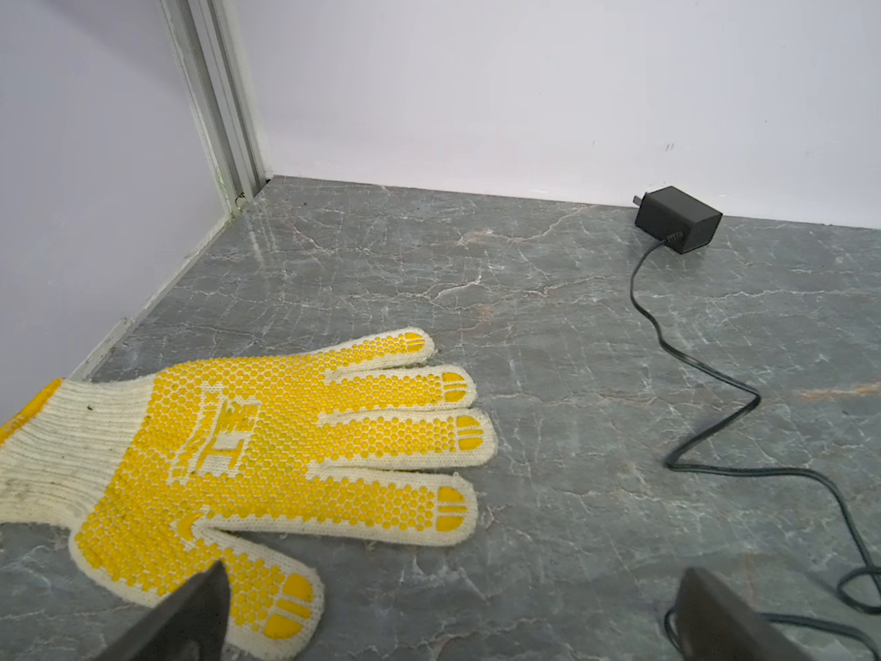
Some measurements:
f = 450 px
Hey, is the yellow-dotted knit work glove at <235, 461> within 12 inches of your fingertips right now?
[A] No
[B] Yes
B
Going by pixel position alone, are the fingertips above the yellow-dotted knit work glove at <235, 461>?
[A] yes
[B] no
B
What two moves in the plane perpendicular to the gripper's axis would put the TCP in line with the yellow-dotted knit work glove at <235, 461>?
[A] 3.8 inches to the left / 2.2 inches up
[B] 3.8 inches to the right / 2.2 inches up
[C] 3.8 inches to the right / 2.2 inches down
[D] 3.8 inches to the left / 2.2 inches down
D
